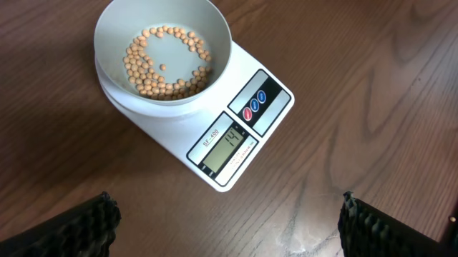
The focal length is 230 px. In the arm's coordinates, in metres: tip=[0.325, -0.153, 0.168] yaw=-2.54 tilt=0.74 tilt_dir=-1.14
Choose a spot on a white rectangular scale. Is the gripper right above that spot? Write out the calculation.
White rectangular scale: pixel (215, 138)
Going straight down, the gripper lands at: (205, 199)
Offset right in the picture ≈ 0.008 m
Offset up in the picture ≈ 0.066 m
Picture right, in the arm's axes = (cos(yaw), sin(yaw)) = (cos(-2.54), sin(-2.54)) = (-0.824, -0.566)
Picture up, in the arm's axes = (-sin(yaw), cos(yaw)) = (0.566, -0.824)
Move = offset right × picture right + offset up × picture up = 0.008 × (-0.824, -0.566) + 0.066 × (0.566, -0.824) = (0.031, -0.059) m
Target = tip + move = (0.325, -0.153) + (0.031, -0.059) = (0.356, -0.212) m
Length of the move = √(0.031² + (-0.059)²) = 0.067 m
Lined up (within 0.02 m)? 0.067 ≥ 0.02, so no
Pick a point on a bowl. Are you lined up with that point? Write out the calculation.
Bowl: pixel (129, 16)
Going straight down, the gripper lands at: (205, 199)
Offset right in the picture ≈ -0.086 m
Offset up in the picture ≈ 0.175 m
Picture right, in the arm's axes = (cos(yaw), sin(yaw)) = (cos(-2.54), sin(-2.54)) = (-0.824, -0.566)
Picture up, in the arm's axes = (-sin(yaw), cos(yaw)) = (0.566, -0.824)
Move = offset right × picture right + offset up × picture up = -0.086 × (-0.824, -0.566) + 0.175 × (0.566, -0.824) = (0.170, -0.096) m
Target = tip + move = (0.325, -0.153) + (0.170, -0.096) = (0.495, -0.249) m
Length of the move = √(0.170² + (-0.096)²) = 0.195 m
Lined up (within 0.02 m)? 0.195 ≥ 0.02, so no
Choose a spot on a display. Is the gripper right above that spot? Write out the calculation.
Display: pixel (230, 141)
Going straight down, the gripper lands at: (205, 199)
Offset right in the picture ≈ 0.024 m
Offset up in the picture ≈ 0.063 m
Picture right, in the arm's axes = (cos(yaw), sin(yaw)) = (cos(-2.54), sin(-2.54)) = (-0.824, -0.566)
Picture up, in the arm's axes = (-sin(yaw), cos(yaw)) = (0.566, -0.824)
Move = offset right × picture right + offset up × picture up = 0.024 × (-0.824, -0.566) + 0.063 × (0.566, -0.824) = (0.016, -0.065) m
Target = tip + move = (0.325, -0.153) + (0.016, -0.065) = (0.341, -0.218) m
Length of the move = √(0.016² + (-0.065)²) = 0.067 m
Lined up (within 0.02 m)? 0.067 ≥ 0.02, so no
